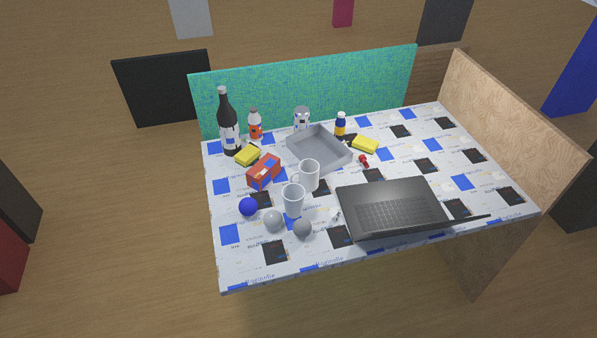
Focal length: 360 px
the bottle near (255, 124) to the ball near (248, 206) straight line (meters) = 0.39
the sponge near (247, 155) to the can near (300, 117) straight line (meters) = 0.27
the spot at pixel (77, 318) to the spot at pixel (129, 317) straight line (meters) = 0.25
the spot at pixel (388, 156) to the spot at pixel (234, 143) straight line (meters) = 0.62
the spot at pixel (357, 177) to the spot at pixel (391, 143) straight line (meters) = 0.26
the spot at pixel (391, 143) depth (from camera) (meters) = 1.50
